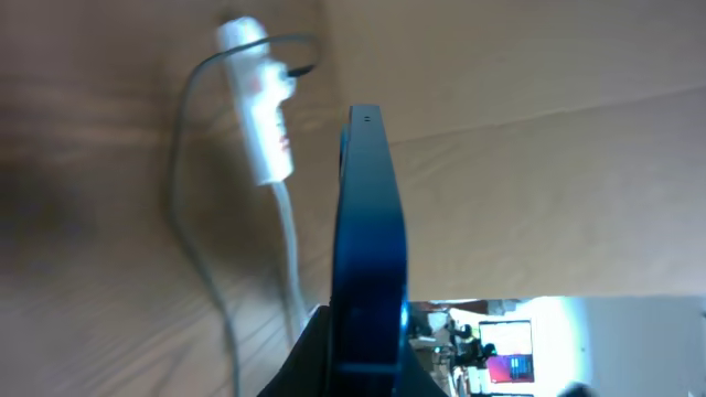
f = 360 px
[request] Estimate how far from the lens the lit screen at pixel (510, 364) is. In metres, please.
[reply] Roughly 2.583 m.
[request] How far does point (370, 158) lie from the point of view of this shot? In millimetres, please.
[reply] That's 98 mm.
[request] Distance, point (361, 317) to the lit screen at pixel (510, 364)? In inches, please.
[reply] 118.2 in or so.
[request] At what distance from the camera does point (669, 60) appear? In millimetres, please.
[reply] Roughly 649 mm from the viewpoint.
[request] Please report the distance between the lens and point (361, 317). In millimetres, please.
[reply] It's 61 mm away.
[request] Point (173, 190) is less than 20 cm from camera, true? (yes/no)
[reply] No.
